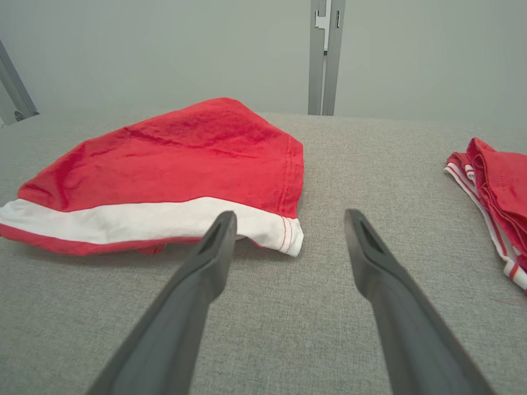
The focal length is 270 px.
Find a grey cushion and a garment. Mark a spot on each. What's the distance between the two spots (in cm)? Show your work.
Grey cushion: pixel (35, 310), depth ≈ 20.5 cm
Garment: pixel (133, 193), depth ≈ 23.6 cm
Offset in the image plane ≈ 11.2 cm
Depth offset = 23.6 - 20.5 = 3.1 cm
Straight-line distance = √(offset in the image plane² + depth offset²) = √(11.2² + 3.1²) = 11.6 cm
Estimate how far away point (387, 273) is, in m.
0.079
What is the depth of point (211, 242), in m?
0.093
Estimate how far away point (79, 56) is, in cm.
79.6
